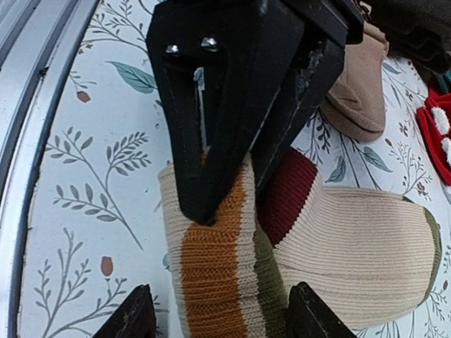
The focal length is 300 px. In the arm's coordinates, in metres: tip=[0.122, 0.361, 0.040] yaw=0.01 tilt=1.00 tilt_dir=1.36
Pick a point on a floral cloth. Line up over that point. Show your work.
Floral cloth: at (97, 244)
Where the gripper would land: (221, 297)
Gap right in the picture ≈ -0.046 m
Gap up in the picture ≈ 0.021 m
Picture right, in the arm's axes = (cos(yaw), sin(yaw)) = (cos(0.01), sin(0.01)) = (1.000, 0.010)
Picture up, in the arm's axes = (-sin(yaw), cos(yaw)) = (-0.010, 1.000)
Move = gap right × picture right + gap up × picture up = -0.046 × (1.000, 0.010) + 0.021 × (-0.010, 1.000) = (-0.046, 0.021) m
Goal = tip + move = (0.122, 0.361) + (-0.046, 0.021) = (0.076, 0.382) m
Distance to move = √((-0.046)² + 0.021²) = 0.051 m
Already lined up (within 0.02 m)? 0.051 ≥ 0.02, so no
